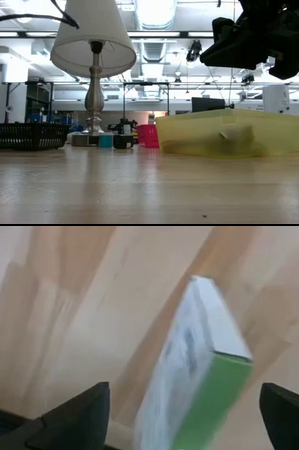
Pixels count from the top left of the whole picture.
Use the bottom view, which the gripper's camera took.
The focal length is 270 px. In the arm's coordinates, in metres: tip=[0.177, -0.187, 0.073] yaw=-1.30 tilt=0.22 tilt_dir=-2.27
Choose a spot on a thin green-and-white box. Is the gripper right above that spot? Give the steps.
Thin green-and-white box: pixel (195, 391)
Where the gripper would land: (187, 394)
Gap right in the image ≈ 0.000 m
Gap up in the image ≈ 0.010 m
Image right, in the arm's axes = (cos(yaw), sin(yaw)) = (cos(-1.30), sin(-1.30)) = (0.267, -0.964)
Image up, in the arm's axes = (-sin(yaw), cos(yaw)) = (0.964, 0.267)
Move = gap right × image right + gap up × image up = 0.000 × (0.267, -0.964) + 0.010 × (0.964, 0.267) = (0.010, 0.003) m
Target = tip + move = (0.177, -0.187) + (0.010, 0.003) = (0.187, -0.184) m
Distance to move = √(0.010² + 0.003²) = 0.010 m
Lined up (within 0.02 m)? 0.010 < 0.02, so yes
